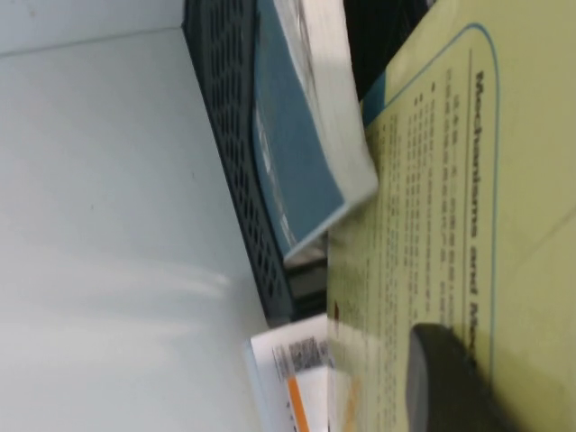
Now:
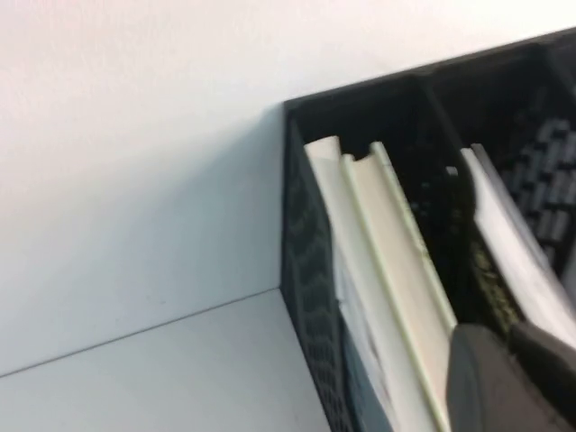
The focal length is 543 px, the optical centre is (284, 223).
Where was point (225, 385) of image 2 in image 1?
[113, 126]
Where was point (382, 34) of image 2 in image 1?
out of view
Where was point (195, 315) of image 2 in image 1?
[78, 43]
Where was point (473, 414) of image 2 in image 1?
on the gripper
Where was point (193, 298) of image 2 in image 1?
[75, 16]
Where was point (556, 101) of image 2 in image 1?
out of view
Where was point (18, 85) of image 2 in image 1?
out of view
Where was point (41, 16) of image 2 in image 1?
out of view
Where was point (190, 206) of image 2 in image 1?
out of view
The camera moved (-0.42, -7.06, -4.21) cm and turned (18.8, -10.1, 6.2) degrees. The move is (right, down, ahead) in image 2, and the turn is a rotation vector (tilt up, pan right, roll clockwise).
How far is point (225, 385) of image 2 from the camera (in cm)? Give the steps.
Same point in image 1: (113, 126)
Lens distortion: small
With the camera's turn undone = (113, 126) rotated by (-18.8, 10.1, -6.2) degrees = (215, 320)
Disparity in y = 320 - 385 = -65 px
Pixels from centre = 320 - 223 = 97 px
Depth = (focal length * move down - pixels from centre * move ahead) / disparity = (543 * (-7.06) - 97 * (-4.21)) / (-65) = (-3833.58 - (-408.37)) / (-65) = -3425.21 / (-65) = 52.7 cm
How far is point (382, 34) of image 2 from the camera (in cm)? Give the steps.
Same point in image 1: out of view, so can't triangulate
Depth ~ 33.1 cm
